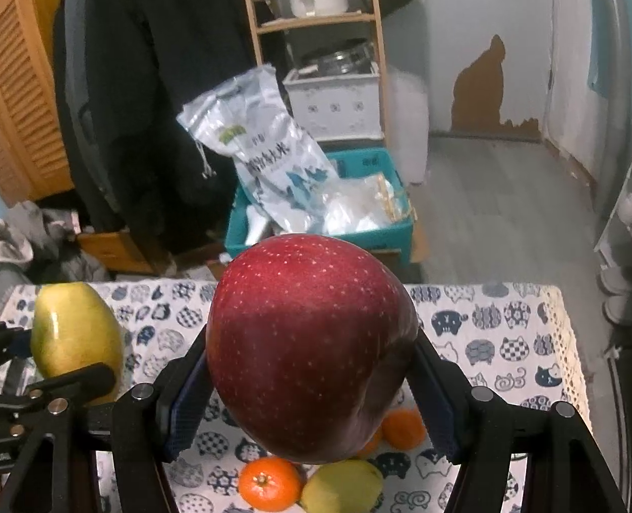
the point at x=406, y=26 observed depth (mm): 743
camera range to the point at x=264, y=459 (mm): 265
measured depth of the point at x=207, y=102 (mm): 497
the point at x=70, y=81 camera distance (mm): 442
